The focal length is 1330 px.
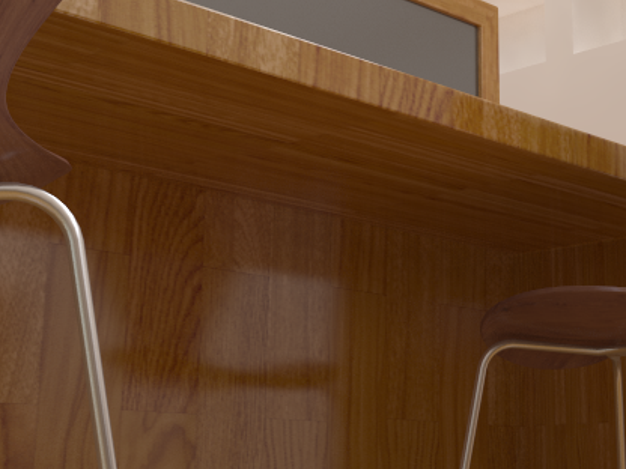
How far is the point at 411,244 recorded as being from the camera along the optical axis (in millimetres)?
2096

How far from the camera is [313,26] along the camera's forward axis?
2.08m

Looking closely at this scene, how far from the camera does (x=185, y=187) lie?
181 cm

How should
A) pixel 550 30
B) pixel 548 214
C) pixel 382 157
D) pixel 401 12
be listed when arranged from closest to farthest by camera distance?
pixel 382 157 < pixel 548 214 < pixel 401 12 < pixel 550 30

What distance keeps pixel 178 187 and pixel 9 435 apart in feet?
1.32

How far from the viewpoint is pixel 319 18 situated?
2.09m

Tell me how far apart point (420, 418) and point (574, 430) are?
0.26 m

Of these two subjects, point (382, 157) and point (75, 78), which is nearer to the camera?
point (75, 78)

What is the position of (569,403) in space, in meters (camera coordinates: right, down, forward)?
(0.41, 0.27, 2.13)

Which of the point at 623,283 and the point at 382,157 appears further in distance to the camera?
the point at 623,283

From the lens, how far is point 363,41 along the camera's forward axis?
2.15 metres

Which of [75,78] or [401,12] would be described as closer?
[75,78]

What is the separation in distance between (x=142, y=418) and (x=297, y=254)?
35cm

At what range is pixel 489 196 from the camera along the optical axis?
1832 mm

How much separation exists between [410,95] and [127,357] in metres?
0.52

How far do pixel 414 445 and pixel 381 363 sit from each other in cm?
14

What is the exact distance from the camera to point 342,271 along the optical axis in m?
1.98

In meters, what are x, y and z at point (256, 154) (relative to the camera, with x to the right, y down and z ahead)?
(-0.07, -0.10, 1.63)

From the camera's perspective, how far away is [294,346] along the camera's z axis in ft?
6.24

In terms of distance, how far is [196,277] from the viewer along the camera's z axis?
1.80m

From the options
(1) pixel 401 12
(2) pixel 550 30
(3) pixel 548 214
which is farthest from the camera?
(2) pixel 550 30

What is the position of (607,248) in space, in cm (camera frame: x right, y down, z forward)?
(47, 2, 212)

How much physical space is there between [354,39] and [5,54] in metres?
1.27
